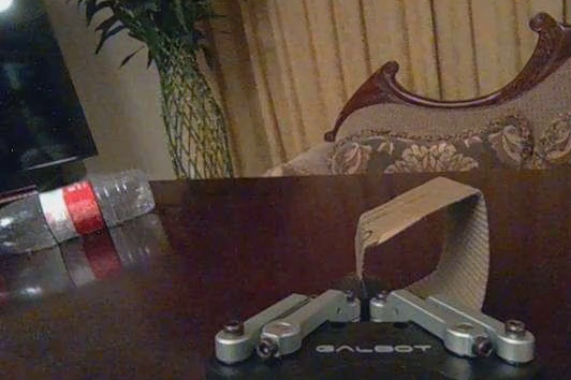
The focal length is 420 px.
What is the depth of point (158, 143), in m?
2.864
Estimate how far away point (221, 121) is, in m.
2.162
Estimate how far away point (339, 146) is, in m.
1.621
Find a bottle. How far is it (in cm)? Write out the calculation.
Pixel: (37, 222)
Edge pixels: (65, 187), (79, 235)
Apparent span = √((79 − 65)² + (235 − 187)²) = 50 px
True span ≈ 6.2 cm
Distance from the camera = focal length × true span ÷ apparent span = 420 × 6.2 ÷ 50 = 52.1 cm
